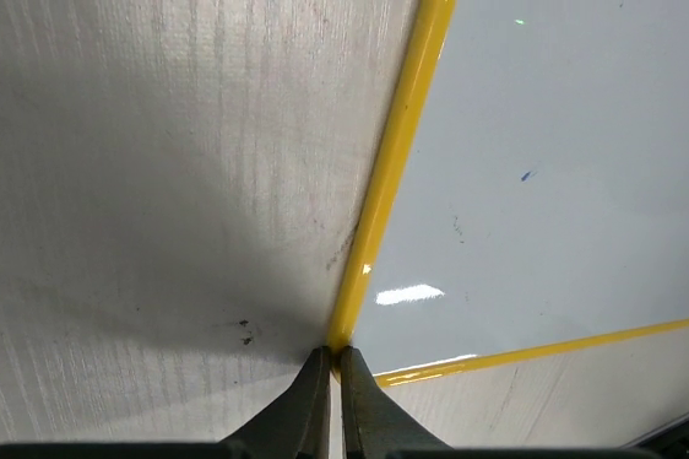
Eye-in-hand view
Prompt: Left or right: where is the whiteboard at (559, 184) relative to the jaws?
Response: Right

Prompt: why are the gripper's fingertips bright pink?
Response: They aren't pink, they're dark grey or black.

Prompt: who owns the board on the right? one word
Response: Unknown

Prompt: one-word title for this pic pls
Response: Corner

